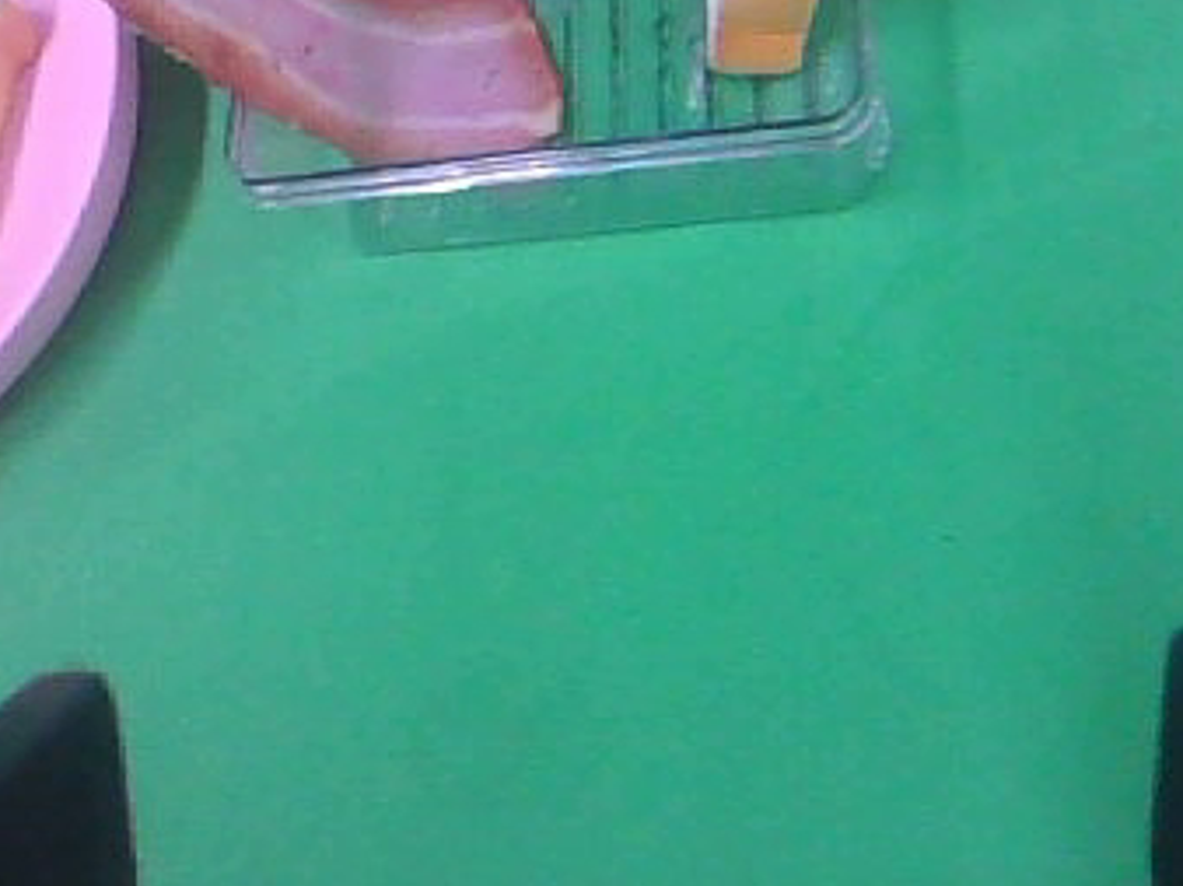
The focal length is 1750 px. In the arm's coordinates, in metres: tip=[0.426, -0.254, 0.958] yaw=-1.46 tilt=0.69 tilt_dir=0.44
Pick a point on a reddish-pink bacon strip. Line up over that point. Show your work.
Reddish-pink bacon strip: at (397, 75)
Where the gripper would land: (880, 810)
Gap right in the picture ≈ -0.097 m
Gap up in the picture ≈ 0.154 m
Picture right, in the arm's axes = (cos(yaw), sin(yaw)) = (cos(-1.46), sin(-1.46)) = (0.111, -0.994)
Picture up, in the arm's axes = (-sin(yaw), cos(yaw)) = (0.994, 0.111)
Move = gap right · picture right + gap up · picture up = -0.097 · (0.111, -0.994) + 0.154 · (0.994, 0.111) = (0.142, 0.114) m
Target = tip + move = (0.426, -0.254) + (0.142, 0.114) = (0.568, -0.140) m
Length of the move = √(0.142² + 0.114²) = 0.182 m
Lined up before moving (within 0.02 m)? 0.182 ≥ 0.02, so no
